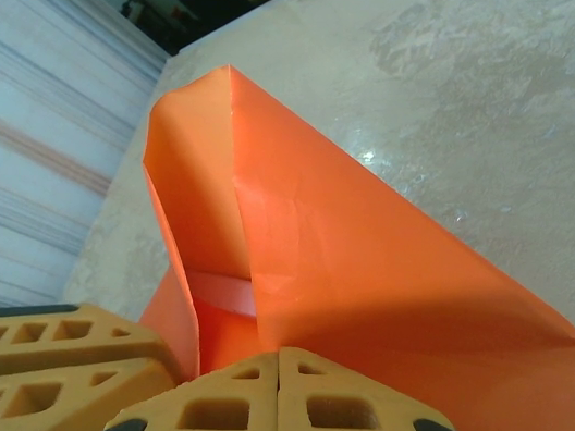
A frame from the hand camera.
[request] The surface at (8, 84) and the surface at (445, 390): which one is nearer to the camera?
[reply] the surface at (445, 390)
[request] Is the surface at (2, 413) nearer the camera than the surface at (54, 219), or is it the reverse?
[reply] the surface at (2, 413)
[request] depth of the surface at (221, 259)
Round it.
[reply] 13 cm
